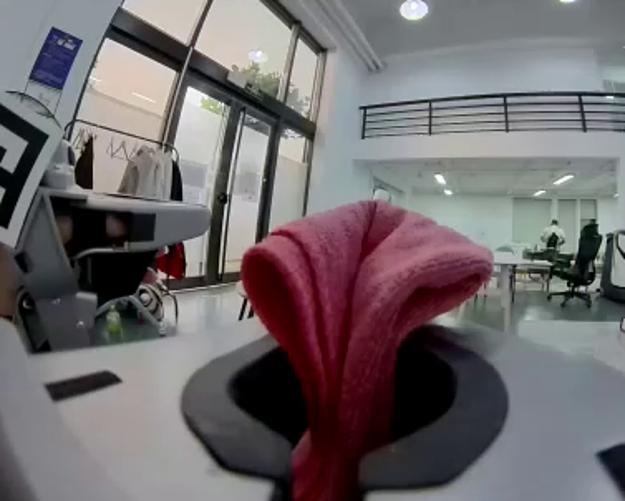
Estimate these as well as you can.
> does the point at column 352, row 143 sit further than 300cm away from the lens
yes
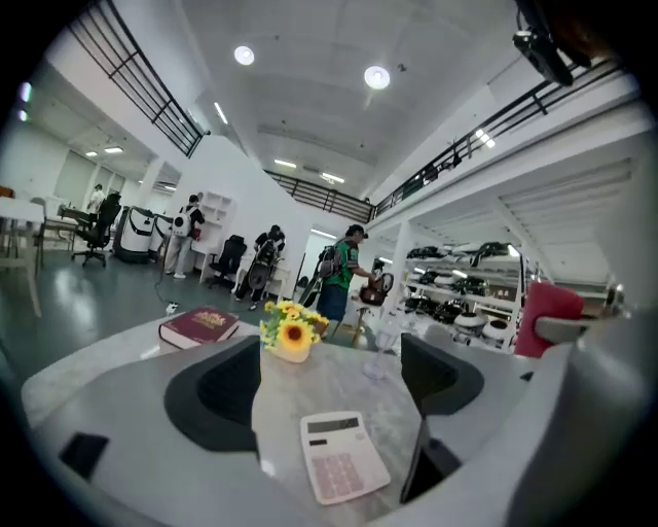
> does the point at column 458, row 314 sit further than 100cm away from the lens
yes
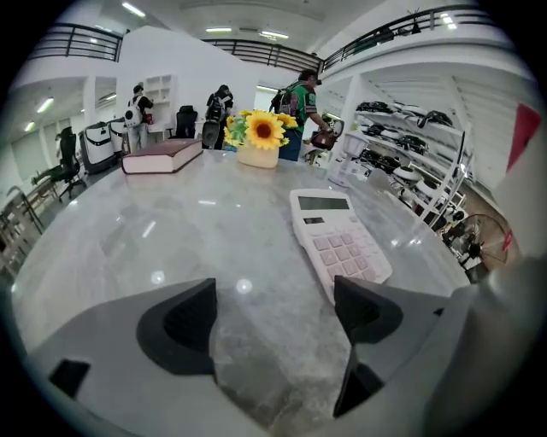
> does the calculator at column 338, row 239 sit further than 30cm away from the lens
no
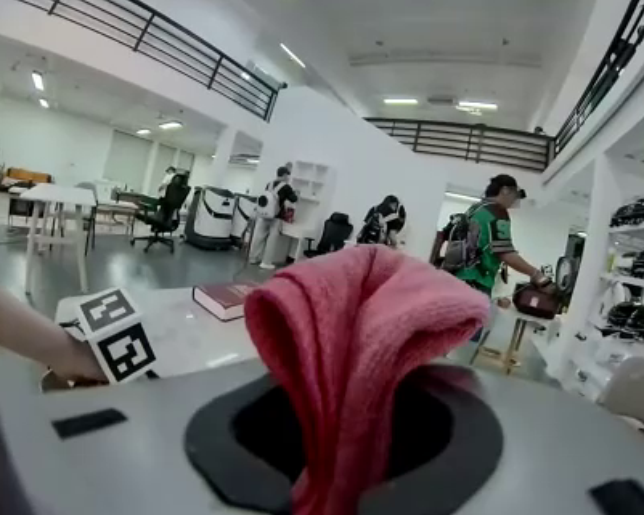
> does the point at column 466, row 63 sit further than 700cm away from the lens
no
